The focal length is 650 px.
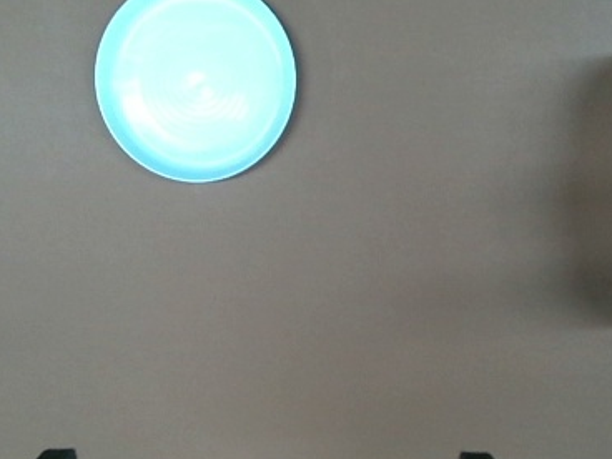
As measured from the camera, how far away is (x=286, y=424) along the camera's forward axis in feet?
2.137

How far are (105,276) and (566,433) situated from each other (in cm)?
48.6

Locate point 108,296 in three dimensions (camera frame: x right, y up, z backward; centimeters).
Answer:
(-19.7, -6.7, -64.1)

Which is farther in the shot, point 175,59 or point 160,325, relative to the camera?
point 160,325

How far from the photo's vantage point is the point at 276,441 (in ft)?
2.146

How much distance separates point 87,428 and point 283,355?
0.724 ft

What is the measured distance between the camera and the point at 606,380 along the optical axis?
0.630 m

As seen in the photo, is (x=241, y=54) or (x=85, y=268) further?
(x=85, y=268)

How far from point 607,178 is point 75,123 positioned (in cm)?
50.8

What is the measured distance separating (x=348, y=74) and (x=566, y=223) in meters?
0.250

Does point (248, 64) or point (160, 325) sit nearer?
point (248, 64)

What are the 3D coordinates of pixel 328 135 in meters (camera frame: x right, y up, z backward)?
(0.021, 0.088, -0.611)

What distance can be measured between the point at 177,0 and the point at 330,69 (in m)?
0.152

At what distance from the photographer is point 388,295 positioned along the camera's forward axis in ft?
2.062

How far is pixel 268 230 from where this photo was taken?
0.625 metres

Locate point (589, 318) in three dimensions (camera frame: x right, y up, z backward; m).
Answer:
(0.276, -0.087, -0.622)

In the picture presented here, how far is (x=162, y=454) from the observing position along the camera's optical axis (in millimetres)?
662

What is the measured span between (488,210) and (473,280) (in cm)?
6.9

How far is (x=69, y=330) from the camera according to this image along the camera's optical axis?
0.648 metres

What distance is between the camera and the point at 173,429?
657 millimetres

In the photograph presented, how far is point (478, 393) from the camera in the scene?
63.8cm
